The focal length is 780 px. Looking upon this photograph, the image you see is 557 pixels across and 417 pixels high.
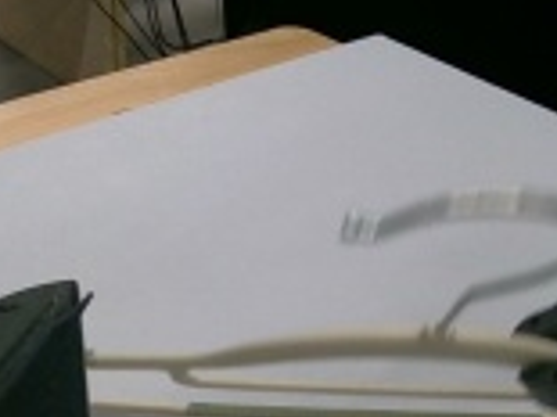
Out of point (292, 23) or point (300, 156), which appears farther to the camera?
point (292, 23)

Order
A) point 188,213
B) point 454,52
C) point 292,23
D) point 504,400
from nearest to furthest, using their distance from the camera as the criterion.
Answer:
point 504,400
point 188,213
point 454,52
point 292,23

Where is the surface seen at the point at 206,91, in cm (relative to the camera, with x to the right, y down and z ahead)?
(-5.3, -8.4, 58.5)

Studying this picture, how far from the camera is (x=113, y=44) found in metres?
1.776

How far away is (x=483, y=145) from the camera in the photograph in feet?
1.812

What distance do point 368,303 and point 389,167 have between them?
0.143 metres

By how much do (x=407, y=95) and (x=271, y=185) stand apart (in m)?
0.179

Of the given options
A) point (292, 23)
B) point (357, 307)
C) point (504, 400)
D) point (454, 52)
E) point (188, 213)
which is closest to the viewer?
point (504, 400)

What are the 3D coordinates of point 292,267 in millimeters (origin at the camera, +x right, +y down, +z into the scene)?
(8, 32, 419)

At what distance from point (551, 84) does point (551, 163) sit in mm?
678

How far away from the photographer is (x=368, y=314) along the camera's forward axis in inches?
15.42

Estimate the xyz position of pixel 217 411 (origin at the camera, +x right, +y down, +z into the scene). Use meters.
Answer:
(-0.026, 0.087, 0.328)

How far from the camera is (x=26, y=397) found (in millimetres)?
78

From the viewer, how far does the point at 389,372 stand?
0.358 meters

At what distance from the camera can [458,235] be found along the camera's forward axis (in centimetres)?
45.7

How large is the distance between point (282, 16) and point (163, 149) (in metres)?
1.076

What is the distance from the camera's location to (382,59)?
26.23 inches

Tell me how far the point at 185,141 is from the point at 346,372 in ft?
0.737

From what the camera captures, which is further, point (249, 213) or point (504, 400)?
point (249, 213)

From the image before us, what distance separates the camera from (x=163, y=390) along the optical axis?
0.336m

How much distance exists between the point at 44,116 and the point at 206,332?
273 mm

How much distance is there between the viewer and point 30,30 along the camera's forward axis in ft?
6.486

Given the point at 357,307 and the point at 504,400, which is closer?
the point at 504,400
